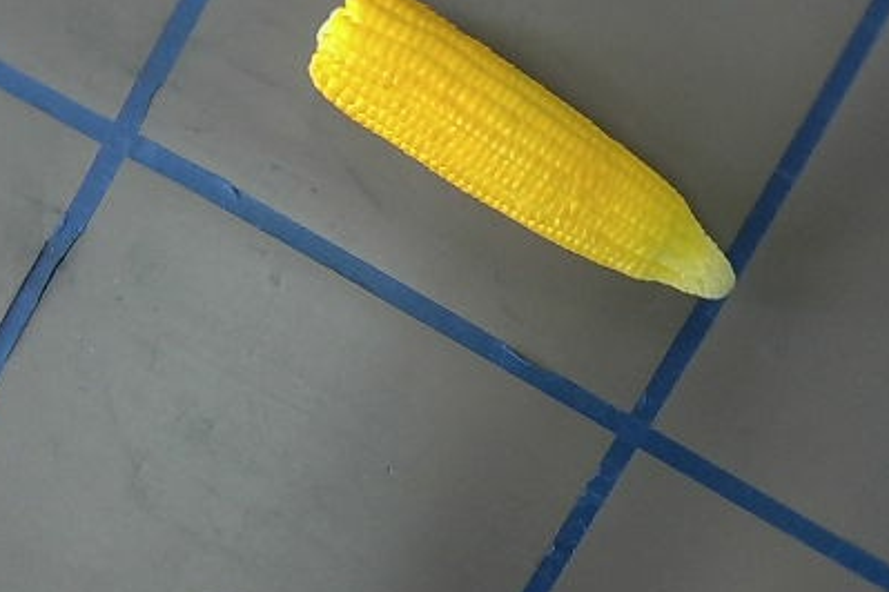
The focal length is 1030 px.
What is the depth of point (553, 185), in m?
0.373
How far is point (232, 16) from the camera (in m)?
0.413
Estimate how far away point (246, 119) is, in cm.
41.5
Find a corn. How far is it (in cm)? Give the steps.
Position in the image: (393, 63)
Endpoints: (328, 22), (730, 290)
Size in pixels = √((730 - 328)² + (290 - 22)²) = 483 px
Actual size ≈ 18.1 cm
Depth = focal length × actual size / size in pixels = 1030 × 18.1 / 483 = 38.6 cm
